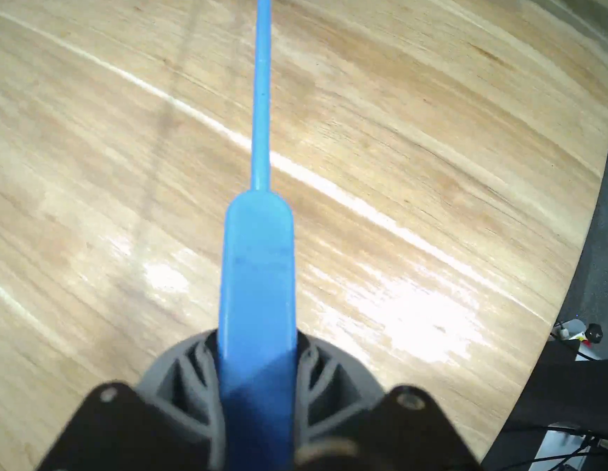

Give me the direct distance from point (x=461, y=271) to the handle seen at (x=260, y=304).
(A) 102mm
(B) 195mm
(B)
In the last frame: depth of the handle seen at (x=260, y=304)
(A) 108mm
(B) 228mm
(A)
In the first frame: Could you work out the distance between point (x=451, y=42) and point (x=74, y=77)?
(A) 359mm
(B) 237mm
(A)
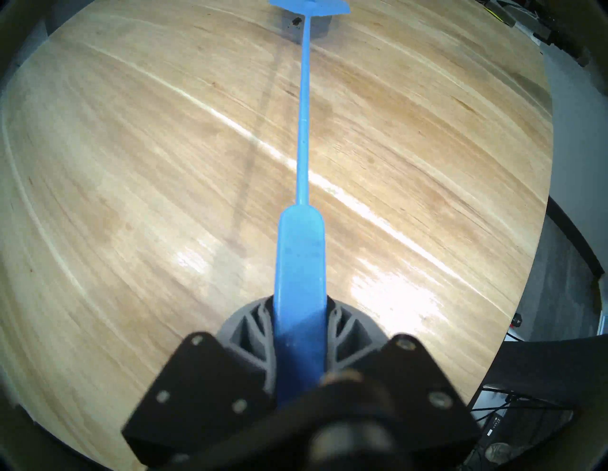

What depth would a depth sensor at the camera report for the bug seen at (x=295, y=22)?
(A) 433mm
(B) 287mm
(B)
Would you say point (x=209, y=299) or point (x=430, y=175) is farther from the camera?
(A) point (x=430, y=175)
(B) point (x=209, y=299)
(A)
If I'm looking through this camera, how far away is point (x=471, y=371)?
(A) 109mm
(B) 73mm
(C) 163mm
(C)
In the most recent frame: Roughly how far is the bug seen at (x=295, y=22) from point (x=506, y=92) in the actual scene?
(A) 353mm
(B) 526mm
(A)
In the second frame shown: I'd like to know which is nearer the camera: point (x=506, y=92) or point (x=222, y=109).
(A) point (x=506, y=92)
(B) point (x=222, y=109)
(B)
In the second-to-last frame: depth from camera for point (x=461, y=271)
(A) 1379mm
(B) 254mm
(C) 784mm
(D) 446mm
(B)
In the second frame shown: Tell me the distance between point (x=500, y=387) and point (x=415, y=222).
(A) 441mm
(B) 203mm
(A)
